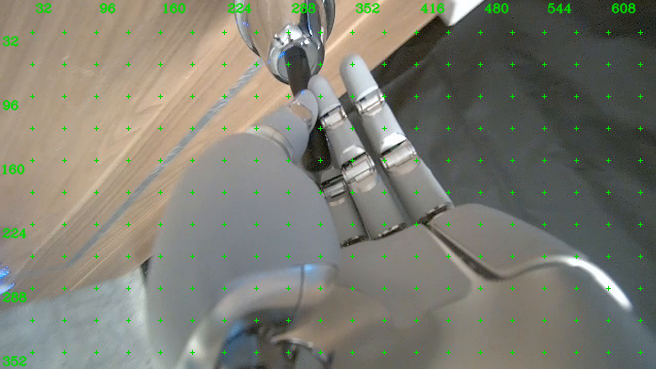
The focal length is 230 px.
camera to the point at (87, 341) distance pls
736 millimeters
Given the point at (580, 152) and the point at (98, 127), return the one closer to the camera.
the point at (98, 127)
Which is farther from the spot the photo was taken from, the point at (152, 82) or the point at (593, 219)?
the point at (593, 219)
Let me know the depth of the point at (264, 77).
414 millimeters
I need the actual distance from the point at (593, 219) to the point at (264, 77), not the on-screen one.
633 millimeters
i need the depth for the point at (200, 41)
304 millimeters
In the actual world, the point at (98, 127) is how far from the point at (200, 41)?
193 millimeters
